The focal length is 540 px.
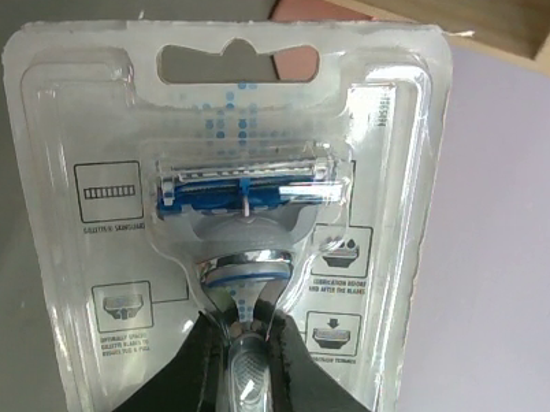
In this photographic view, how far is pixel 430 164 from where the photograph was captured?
0.450 feet

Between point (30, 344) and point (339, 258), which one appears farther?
point (30, 344)

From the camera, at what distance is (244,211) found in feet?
0.422

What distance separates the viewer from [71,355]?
0.146 m

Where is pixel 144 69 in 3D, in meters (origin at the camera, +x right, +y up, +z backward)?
(-0.029, 0.030, -0.119)

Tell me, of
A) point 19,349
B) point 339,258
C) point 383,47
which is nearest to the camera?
point 383,47

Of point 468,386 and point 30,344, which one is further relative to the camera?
point 468,386

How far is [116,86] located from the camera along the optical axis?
0.119 metres

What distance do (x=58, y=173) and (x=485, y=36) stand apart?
1.040ft

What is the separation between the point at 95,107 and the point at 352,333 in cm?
9.5

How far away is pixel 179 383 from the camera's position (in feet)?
0.292

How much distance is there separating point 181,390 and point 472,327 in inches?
29.05

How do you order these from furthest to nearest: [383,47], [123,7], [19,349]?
[19,349] → [123,7] → [383,47]

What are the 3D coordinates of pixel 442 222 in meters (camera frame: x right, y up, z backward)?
(0.239, -0.025, -0.780)

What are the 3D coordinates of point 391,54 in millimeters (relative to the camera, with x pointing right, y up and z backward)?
(26, 34, -126)

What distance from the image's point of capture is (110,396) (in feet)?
0.505

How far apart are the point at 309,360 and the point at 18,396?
1.016 ft

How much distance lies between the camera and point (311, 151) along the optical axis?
131 mm

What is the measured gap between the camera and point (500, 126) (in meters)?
0.790

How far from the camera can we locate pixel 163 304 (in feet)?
0.476

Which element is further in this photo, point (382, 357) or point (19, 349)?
point (19, 349)

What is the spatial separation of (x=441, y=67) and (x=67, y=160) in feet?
0.294

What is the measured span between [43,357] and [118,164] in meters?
0.276
